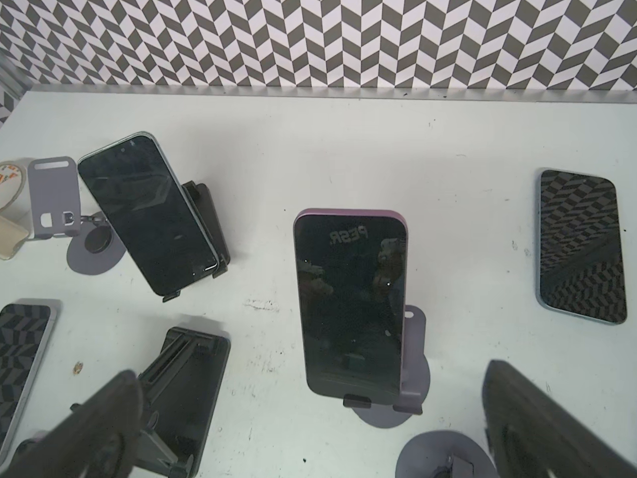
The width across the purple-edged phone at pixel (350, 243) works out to 7 cm.
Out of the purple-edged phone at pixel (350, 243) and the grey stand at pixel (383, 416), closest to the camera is the purple-edged phone.
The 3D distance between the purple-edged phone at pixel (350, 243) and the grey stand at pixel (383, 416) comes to 19 cm.
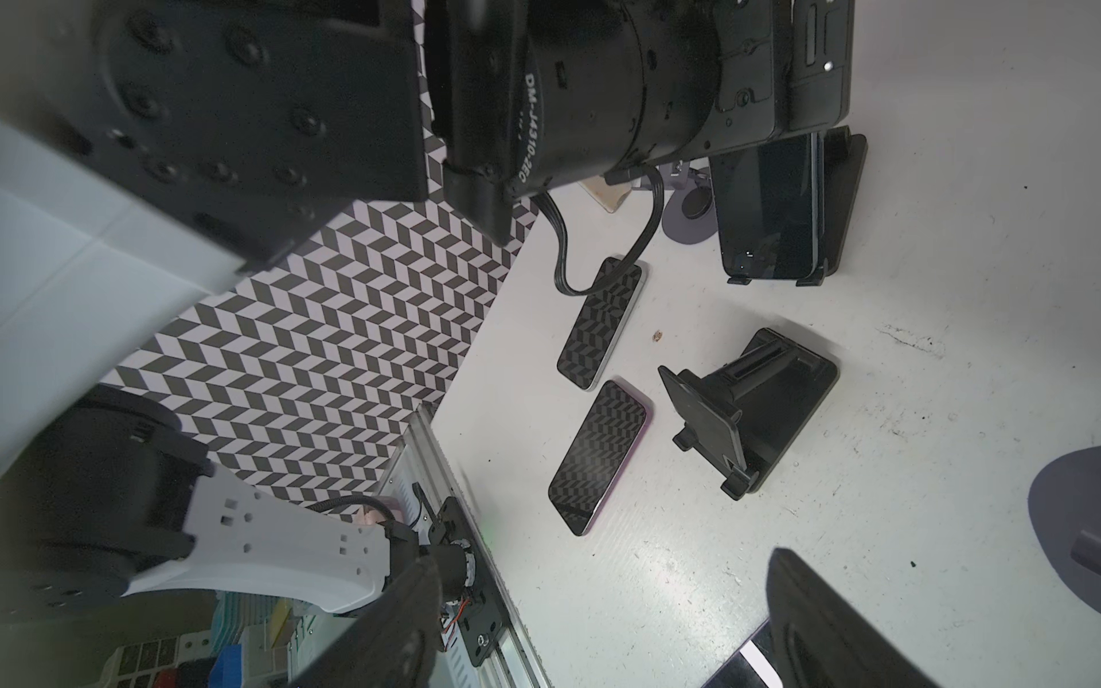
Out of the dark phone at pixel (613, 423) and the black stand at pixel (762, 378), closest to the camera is the black stand.
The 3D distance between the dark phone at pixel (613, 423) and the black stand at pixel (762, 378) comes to 17 cm.
